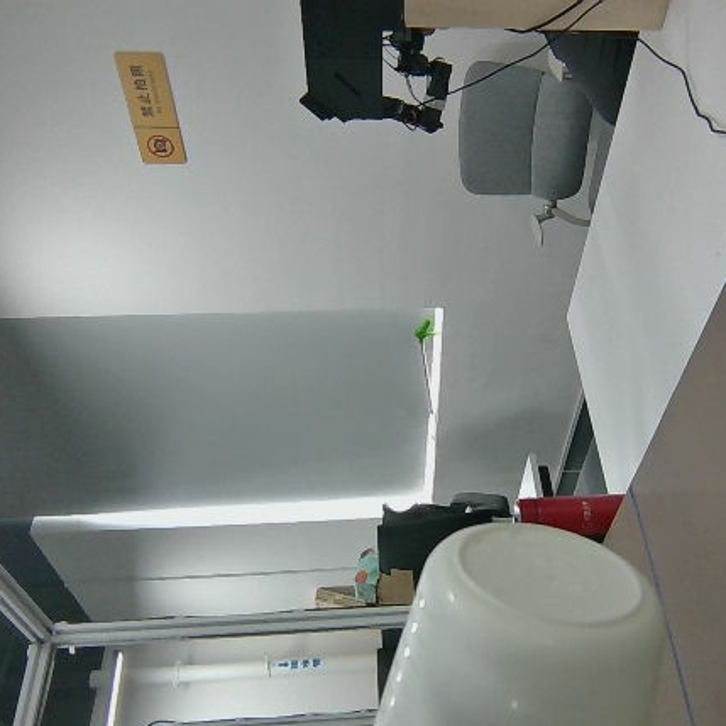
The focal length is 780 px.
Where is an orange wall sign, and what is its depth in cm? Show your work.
Location: (158, 110)
Endpoints: (138, 52), (163, 163)
Apparent size = √((163 - 138)² + (163 - 52)²) = 114 px
Real size ≈ 37.7 cm
Depth = focal length × real size / apparent size = 780 × 37.7 / 114 = 257.9 cm
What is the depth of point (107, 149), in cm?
268.6
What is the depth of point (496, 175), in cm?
263.6
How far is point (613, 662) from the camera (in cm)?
15.4
